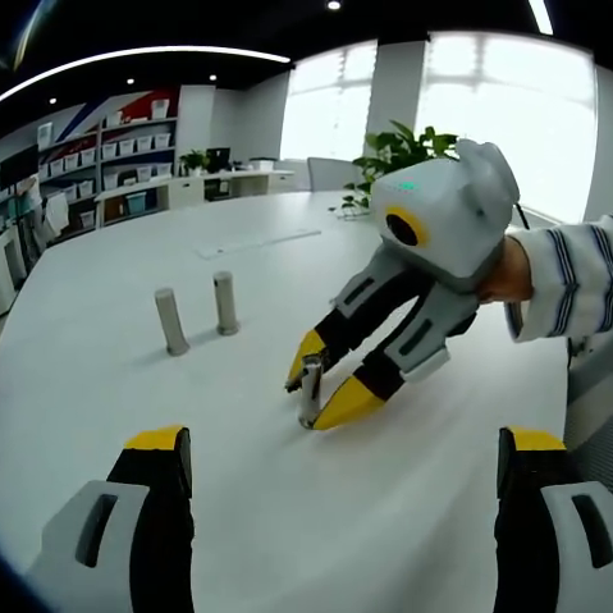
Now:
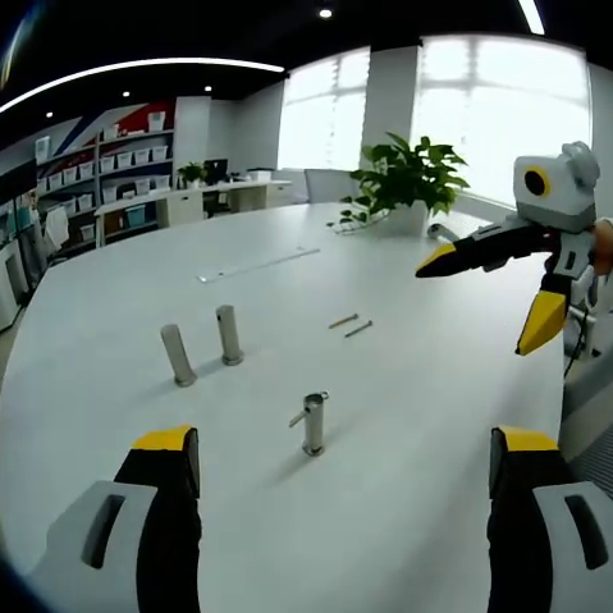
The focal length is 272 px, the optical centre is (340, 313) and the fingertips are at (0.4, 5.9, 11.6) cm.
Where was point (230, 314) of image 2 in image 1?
[228, 282]
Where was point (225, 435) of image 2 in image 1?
[217, 405]
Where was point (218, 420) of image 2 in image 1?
[210, 389]
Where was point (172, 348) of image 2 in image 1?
[166, 316]
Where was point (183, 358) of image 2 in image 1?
[177, 328]
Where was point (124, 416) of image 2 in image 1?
[115, 386]
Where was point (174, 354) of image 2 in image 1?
[168, 323]
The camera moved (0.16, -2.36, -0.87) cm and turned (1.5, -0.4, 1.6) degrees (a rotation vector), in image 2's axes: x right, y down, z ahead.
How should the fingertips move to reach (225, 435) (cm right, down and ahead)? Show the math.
In image 1: (217, 405)
Lens distortion: too large to triangulate
Depth by eye ≈ 20.3 cm
Right of the camera ≈ -9.9 cm
Down from the camera ≈ 10.6 cm
From the fingertips = (right, down, depth) − fingertips = (-9.9, 10.6, 20.3) − (0.4, 5.9, 11.6) = (-10.3, 4.7, 8.7) cm
If I closed now, would that point be between the fingertips? no
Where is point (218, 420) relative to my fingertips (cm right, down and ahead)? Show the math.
In image 1: (210, 389)
Lens distortion: too large to triangulate
Depth by eye ≈ 21.5 cm
Right of the camera ≈ -11.1 cm
Down from the camera ≈ 9.7 cm
From the fingertips = (right, down, depth) − fingertips = (-11.1, 9.7, 21.5) − (0.4, 5.9, 11.6) = (-11.5, 3.8, 9.9) cm
If I closed now, would that point be between the fingertips? no
